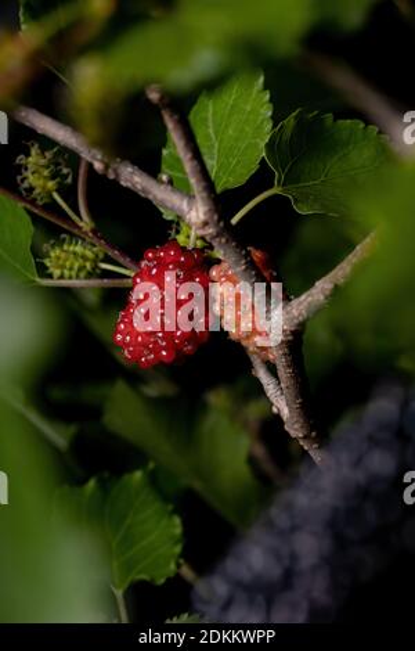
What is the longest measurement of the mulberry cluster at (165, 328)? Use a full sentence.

The maximum extent of the mulberry cluster at (165, 328) is roughly 2.0 centimeters.

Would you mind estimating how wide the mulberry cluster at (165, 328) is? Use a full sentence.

Width-wise, the mulberry cluster at (165, 328) comes in at 1.3 centimeters.

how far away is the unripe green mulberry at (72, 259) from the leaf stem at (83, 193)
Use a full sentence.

The leaf stem at (83, 193) and the unripe green mulberry at (72, 259) are 1.4 centimeters apart.

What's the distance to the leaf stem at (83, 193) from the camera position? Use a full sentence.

The camera sees the leaf stem at (83, 193) at a depth of 25.4 centimeters.

